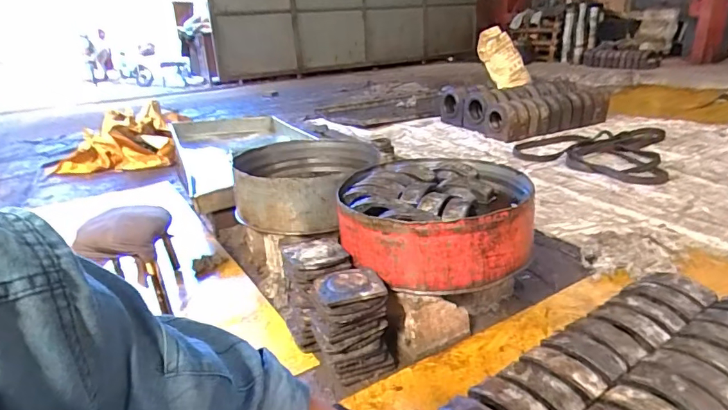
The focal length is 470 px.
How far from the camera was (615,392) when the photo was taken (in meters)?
0.915

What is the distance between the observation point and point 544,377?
944mm

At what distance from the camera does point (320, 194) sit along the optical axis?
160.5 centimetres

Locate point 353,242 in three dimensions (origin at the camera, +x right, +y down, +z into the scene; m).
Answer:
(-0.030, 0.107, 1.332)

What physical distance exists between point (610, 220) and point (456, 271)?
132.5 centimetres

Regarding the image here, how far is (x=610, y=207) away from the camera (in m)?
2.340

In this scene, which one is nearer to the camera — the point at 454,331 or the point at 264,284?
the point at 454,331

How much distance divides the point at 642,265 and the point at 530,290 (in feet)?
1.327

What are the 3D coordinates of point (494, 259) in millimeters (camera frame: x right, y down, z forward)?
(346, 146, 1244)

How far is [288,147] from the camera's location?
2153 millimetres

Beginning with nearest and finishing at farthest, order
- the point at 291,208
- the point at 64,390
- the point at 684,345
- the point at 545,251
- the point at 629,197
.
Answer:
the point at 64,390 < the point at 684,345 < the point at 291,208 < the point at 545,251 < the point at 629,197

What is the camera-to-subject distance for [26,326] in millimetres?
234

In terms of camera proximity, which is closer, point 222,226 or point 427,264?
point 427,264

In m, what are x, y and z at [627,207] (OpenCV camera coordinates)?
(1.302, 0.014, 2.309)

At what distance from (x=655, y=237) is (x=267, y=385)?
1867 millimetres

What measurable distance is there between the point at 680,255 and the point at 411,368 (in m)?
1.172

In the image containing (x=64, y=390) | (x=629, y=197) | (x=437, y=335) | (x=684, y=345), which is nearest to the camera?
(x=64, y=390)

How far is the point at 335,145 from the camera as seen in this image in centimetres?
216.4

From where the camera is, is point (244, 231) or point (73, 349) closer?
point (73, 349)

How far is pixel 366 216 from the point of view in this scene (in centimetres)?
126.2

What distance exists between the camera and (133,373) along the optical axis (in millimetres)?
281

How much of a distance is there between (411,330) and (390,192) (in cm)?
42.7

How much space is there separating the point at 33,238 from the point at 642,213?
8.257ft
